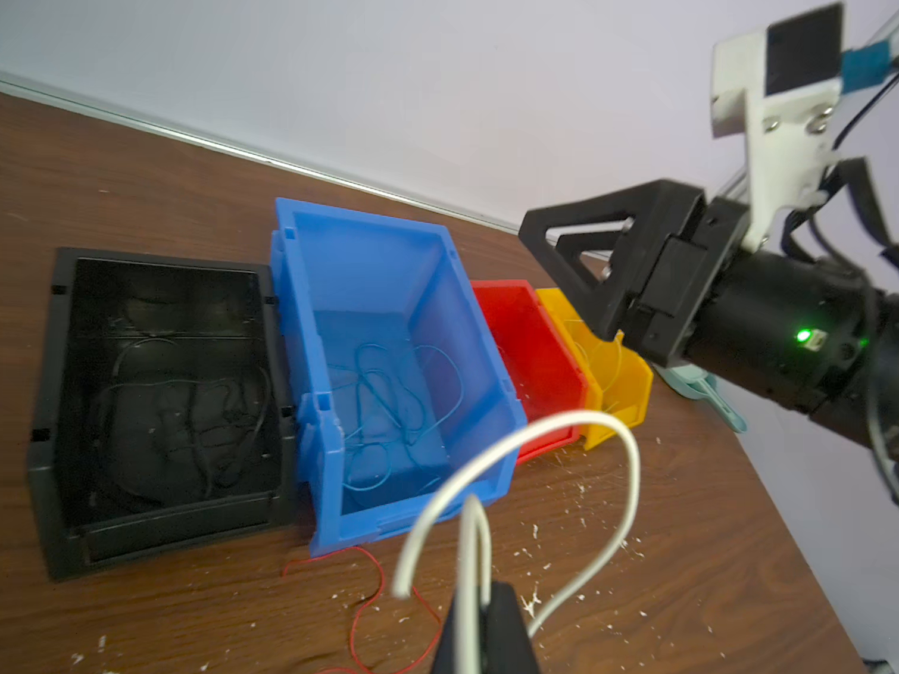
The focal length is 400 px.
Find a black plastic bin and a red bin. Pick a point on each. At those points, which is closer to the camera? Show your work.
Black plastic bin: at (164, 446), depth ~ 28.6 cm
Red bin: at (548, 379), depth ~ 46.8 cm
Compare the depths: 28.6 < 46.8
Answer: black plastic bin
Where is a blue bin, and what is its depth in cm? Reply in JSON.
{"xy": [381, 314], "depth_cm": 44.4}
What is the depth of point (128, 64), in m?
0.417
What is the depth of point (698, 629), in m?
0.437
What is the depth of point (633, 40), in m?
0.521
